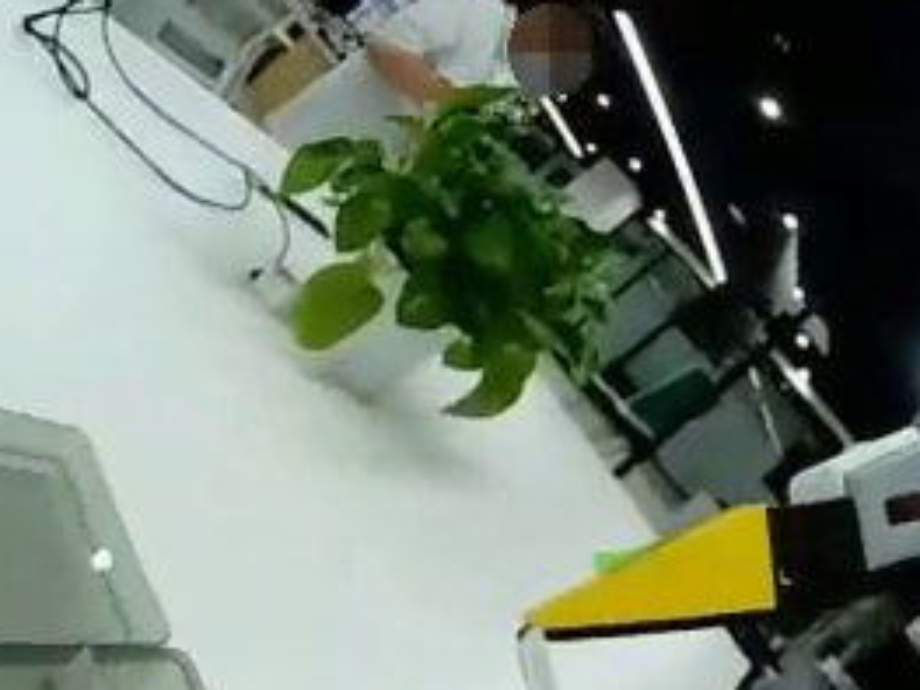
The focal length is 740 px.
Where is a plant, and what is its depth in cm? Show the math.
Position in the image: (484, 250)
Edge pixels: (292, 318), (576, 219)
Apparent span = √((576 − 292)² + (318 − 219)²) = 301 px
Actual span ≈ 27.3 cm
Distance = focal length × actual span / apparent span = 740 × 27.3 / 301 = 67.1 cm
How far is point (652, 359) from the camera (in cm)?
501.6
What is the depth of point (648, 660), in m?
0.97
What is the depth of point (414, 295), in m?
0.64
